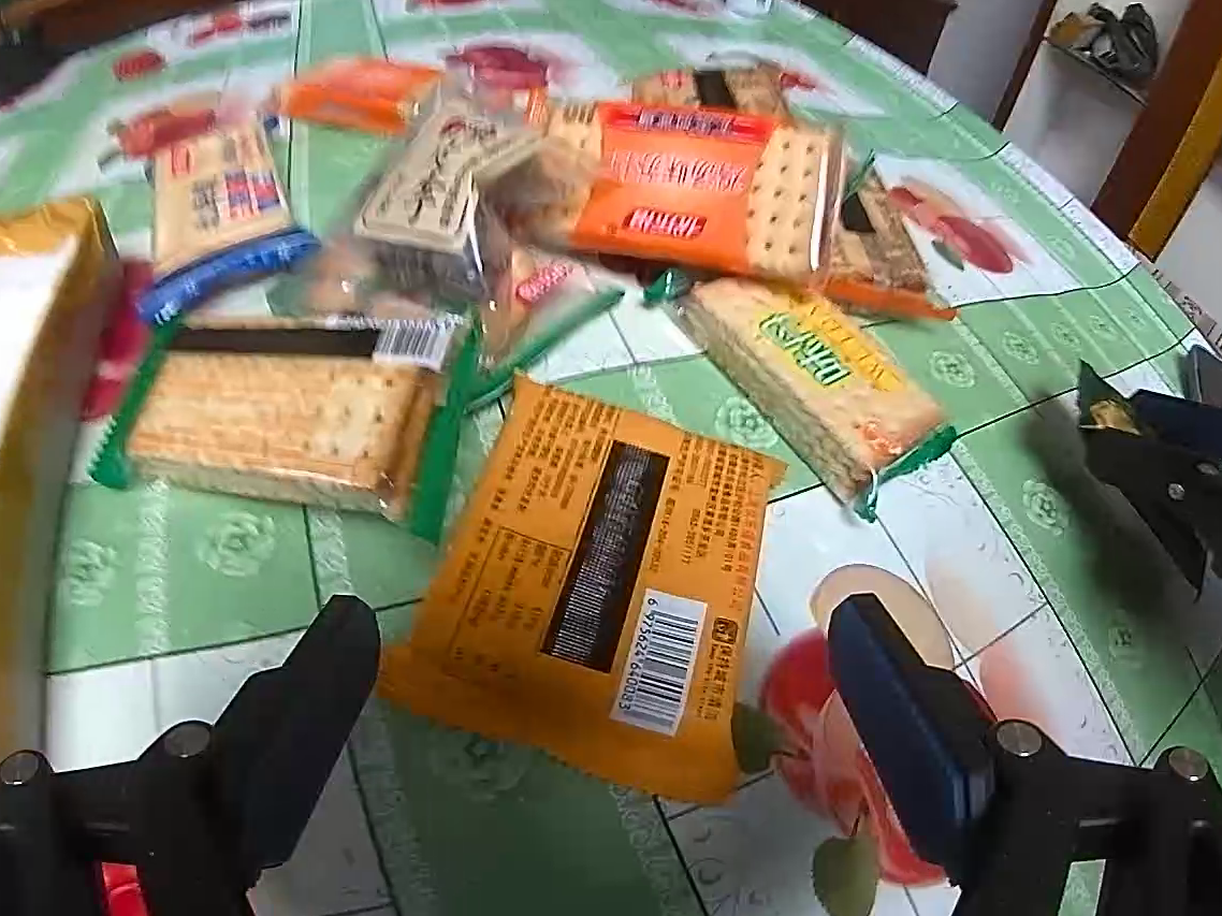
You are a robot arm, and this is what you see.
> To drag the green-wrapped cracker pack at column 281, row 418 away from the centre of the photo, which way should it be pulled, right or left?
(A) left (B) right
(A) left
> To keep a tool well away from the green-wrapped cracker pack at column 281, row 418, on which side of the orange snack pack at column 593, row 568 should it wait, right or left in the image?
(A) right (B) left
(A) right
